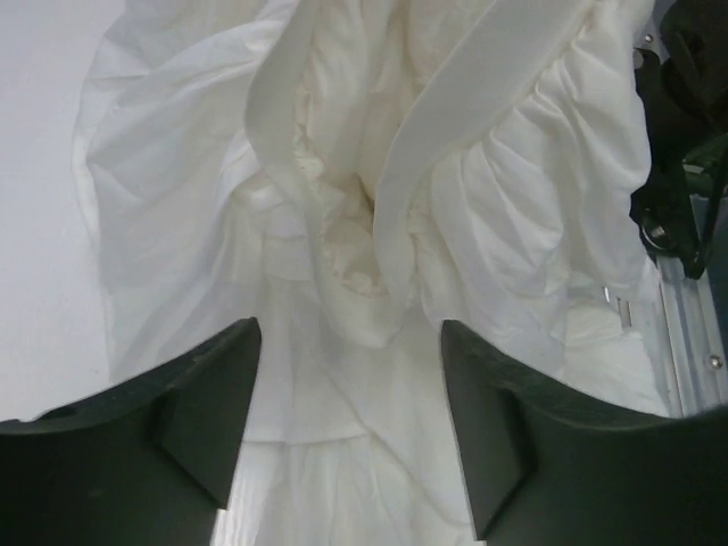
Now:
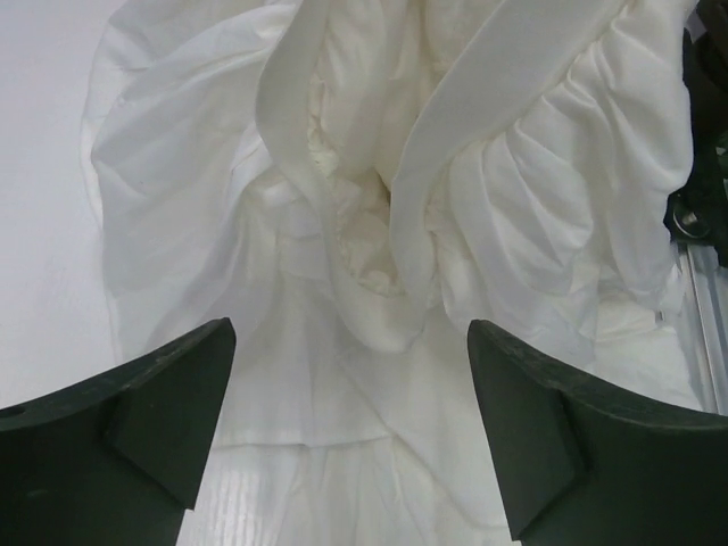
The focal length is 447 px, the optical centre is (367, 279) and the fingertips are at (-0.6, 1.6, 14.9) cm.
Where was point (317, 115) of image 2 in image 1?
[303, 123]
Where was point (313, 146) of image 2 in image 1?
[299, 152]
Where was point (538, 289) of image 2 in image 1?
[513, 290]
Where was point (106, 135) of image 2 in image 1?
[101, 140]
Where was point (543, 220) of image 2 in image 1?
[517, 222]
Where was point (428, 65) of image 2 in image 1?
[410, 78]
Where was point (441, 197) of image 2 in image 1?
[423, 201]
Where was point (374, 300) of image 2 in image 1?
[356, 299]
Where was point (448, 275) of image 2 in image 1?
[427, 276]
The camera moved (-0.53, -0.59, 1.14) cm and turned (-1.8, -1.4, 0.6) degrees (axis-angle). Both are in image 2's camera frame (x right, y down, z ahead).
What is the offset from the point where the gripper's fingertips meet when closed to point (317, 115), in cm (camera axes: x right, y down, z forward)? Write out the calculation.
Match in image 1: (303, 123)
Lens distortion: small
Corrected for the turn = (303, 123) rotated by (1.8, 1.4, -0.6) degrees = (312, 108)
Disparity in y = 108 - 115 = -7 px, too small to triangulate
Depth ~ 16.8 cm
Right of the camera = (x - centre x) * depth / focal length = (317 - 367) * 16.8 / 447 = -1.9 cm
Down from the camera = (y - centre y) * depth / focal length = (115 - 279) * 16.8 / 447 = -6.2 cm
From the fingertips = (right, down, depth) - fingertips = (-1.9, -6.2, 16.8) - (-0.6, 1.6, 14.9) = (-1.3, -7.8, 1.9) cm
Would closing now pinch that exact spot? no
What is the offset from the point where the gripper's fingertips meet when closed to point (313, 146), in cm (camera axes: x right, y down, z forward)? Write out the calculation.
Match in image 1: (299, 152)
Lens distortion: small
Corrected for the turn = (299, 152) rotated by (1.8, 1.4, -0.6) degrees = (308, 138)
Disparity in y = 138 - 146 = -8 px, too small to triangulate
Depth ~ 17.3 cm
Right of the camera = (x - centre x) * depth / focal length = (313 - 367) * 17.3 / 447 = -2.1 cm
Down from the camera = (y - centre y) * depth / focal length = (146 - 279) * 17.3 / 447 = -5.1 cm
From the fingertips = (right, down, depth) - fingertips = (-2.1, -5.1, 17.3) - (-0.6, 1.6, 14.9) = (-1.5, -6.7, 2.4) cm
Would closing now pinch that exact spot? no
